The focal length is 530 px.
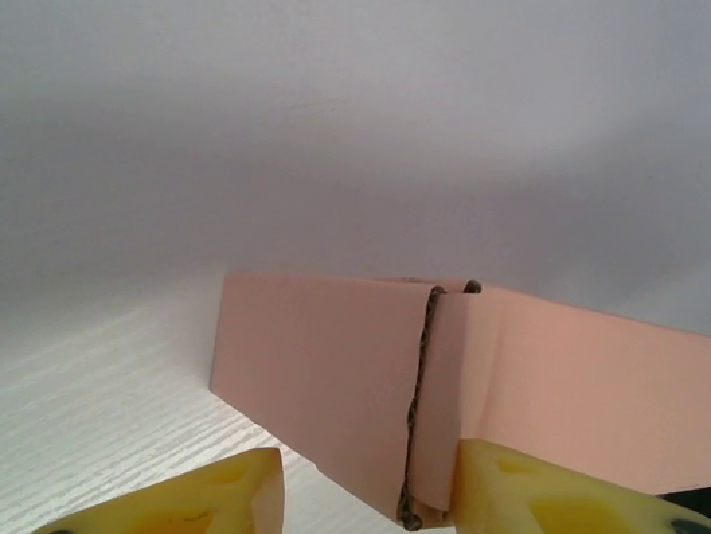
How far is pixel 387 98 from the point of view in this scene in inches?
7.87

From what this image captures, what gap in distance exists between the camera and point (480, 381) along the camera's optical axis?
0.091 meters

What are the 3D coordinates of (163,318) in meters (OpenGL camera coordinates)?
(-0.057, -0.015, -0.156)

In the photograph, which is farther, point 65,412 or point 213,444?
point 213,444

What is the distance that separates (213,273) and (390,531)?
12.8 centimetres

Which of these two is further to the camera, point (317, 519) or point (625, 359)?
point (317, 519)

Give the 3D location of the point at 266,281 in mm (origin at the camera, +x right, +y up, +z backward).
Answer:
(-24, -4, -141)

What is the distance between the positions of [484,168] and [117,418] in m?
0.172

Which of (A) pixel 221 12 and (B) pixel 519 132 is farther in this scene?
(B) pixel 519 132

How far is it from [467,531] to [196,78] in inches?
5.57

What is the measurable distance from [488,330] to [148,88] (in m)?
0.120

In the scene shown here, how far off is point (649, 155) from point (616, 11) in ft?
0.269

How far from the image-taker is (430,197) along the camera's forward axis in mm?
214

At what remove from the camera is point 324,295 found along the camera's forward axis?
0.384 ft

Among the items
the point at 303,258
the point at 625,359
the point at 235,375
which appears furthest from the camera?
the point at 303,258

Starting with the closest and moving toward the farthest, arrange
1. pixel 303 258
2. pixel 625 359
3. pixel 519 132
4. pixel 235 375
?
pixel 625 359 → pixel 235 375 → pixel 303 258 → pixel 519 132

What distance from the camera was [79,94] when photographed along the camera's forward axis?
142 mm

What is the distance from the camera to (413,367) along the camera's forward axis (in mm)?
91

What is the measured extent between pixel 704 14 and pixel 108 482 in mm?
411

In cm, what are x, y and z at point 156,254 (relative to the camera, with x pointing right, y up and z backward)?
(-5.9, 0.4, -15.5)

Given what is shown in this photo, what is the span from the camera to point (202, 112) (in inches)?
6.32

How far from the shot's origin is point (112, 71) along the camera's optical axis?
5.75 inches

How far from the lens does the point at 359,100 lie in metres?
0.193
